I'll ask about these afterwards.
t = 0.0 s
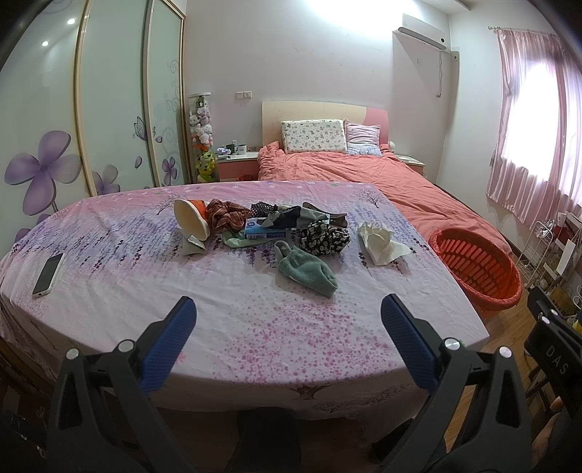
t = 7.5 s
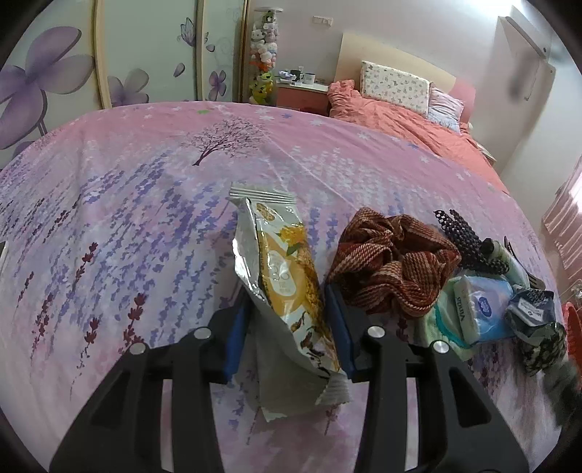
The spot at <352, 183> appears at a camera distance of 0.7 ft.
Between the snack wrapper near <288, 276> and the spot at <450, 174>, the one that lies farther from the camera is the spot at <450, 174>.
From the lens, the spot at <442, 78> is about 4.3 ft away.
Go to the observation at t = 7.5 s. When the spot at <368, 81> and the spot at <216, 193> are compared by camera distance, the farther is the spot at <368, 81>.
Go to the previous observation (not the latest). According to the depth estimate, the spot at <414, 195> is 4.4 ft from the camera.
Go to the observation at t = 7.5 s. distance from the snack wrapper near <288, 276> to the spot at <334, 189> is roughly 0.4 ft
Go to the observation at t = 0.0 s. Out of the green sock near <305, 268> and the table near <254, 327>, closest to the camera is the table.
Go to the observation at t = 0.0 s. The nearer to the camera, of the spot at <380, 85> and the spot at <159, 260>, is the spot at <159, 260>.
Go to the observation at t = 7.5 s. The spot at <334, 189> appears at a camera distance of 0.7 ft.
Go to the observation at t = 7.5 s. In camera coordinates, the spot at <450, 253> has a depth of 0.4 ft.
